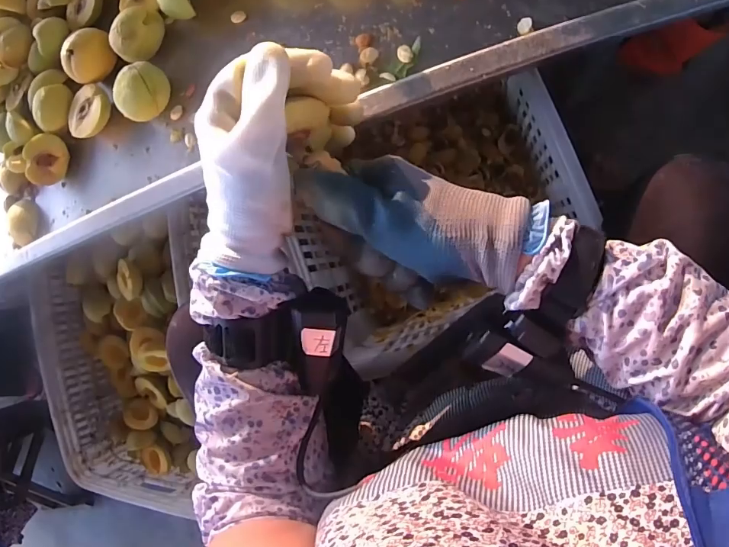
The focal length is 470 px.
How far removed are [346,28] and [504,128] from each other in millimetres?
323

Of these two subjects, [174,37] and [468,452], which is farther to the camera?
[174,37]

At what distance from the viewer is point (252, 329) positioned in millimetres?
295

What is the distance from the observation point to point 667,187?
0.929ft

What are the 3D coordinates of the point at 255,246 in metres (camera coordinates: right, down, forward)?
(-0.067, -0.015, 0.283)

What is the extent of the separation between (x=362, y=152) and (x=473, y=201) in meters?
0.425

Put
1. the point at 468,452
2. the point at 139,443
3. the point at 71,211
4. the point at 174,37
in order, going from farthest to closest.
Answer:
the point at 139,443
the point at 71,211
the point at 174,37
the point at 468,452

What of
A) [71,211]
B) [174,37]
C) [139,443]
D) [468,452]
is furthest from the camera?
[139,443]

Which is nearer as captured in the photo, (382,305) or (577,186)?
(577,186)

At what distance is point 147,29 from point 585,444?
49.2cm

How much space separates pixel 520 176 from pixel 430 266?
41.1 cm

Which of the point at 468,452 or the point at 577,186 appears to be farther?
the point at 577,186

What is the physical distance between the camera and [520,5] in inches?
13.04

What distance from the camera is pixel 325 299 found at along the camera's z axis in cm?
29.7

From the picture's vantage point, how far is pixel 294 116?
27.0cm

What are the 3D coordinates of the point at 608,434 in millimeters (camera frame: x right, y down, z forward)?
(131, 94, 223)

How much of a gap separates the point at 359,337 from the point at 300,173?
39.3 centimetres

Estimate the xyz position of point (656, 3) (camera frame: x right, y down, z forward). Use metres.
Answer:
(0.224, -0.192, 0.259)

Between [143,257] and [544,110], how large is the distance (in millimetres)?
566

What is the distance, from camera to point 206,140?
0.853 ft

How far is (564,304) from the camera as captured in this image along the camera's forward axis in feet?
0.835

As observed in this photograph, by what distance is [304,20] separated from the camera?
14.96 inches

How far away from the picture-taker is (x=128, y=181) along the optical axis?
435 mm
